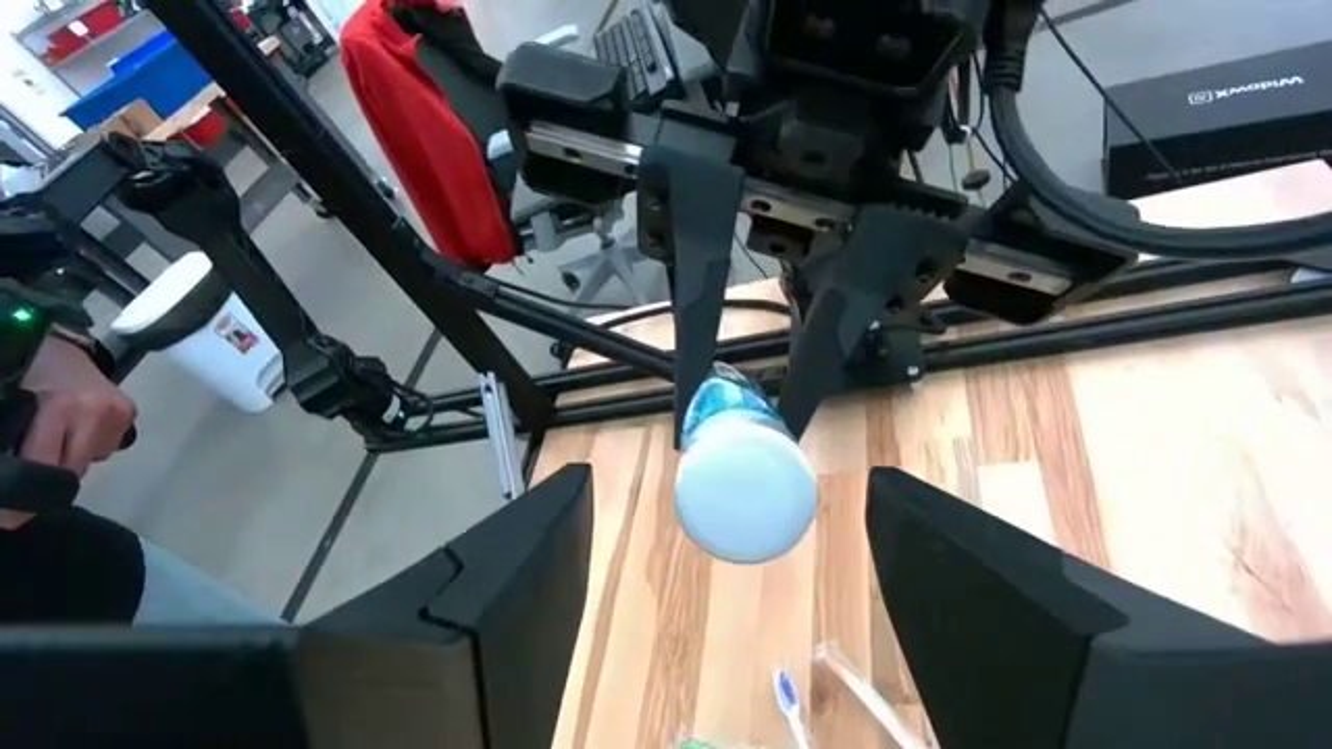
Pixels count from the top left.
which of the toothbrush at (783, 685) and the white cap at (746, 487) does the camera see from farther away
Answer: The toothbrush
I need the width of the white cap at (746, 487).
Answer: About 0.022 metres
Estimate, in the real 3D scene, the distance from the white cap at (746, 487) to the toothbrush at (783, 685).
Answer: About 0.448 metres
